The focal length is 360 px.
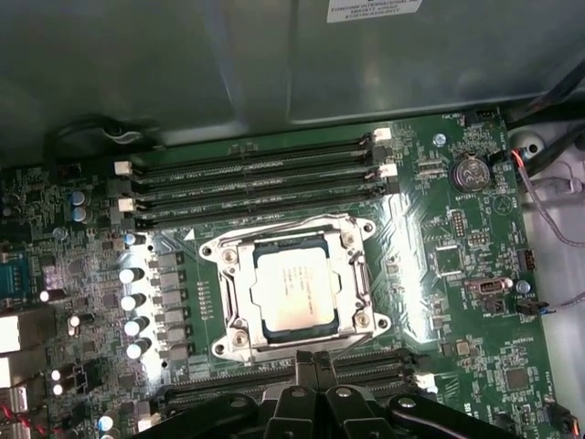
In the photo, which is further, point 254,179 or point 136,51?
point 254,179

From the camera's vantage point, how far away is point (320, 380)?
12.9 cm

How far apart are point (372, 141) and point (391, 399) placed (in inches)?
5.51

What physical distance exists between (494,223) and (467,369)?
0.09 metres

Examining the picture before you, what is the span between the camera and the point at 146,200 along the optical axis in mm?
205

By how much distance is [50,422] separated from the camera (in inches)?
7.71

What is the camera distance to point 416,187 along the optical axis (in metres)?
0.22

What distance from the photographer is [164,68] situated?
0.14m

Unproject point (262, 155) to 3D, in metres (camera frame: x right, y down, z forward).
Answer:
(-0.018, -0.040, 0.212)

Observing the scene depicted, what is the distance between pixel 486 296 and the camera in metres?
0.21

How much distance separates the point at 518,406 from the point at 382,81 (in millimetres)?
199

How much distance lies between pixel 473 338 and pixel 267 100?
17.8 cm

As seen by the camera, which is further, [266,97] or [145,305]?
[145,305]

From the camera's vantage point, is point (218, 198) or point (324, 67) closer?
point (324, 67)

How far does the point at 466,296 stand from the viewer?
212 millimetres

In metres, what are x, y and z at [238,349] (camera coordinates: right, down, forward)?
(-0.031, 0.070, 0.202)

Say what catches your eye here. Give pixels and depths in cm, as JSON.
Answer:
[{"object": "cpu cover", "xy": [357, 275], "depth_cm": 20.4}, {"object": "green board", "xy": [438, 265], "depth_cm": 21.3}]

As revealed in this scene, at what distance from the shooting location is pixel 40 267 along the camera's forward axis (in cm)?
20.4
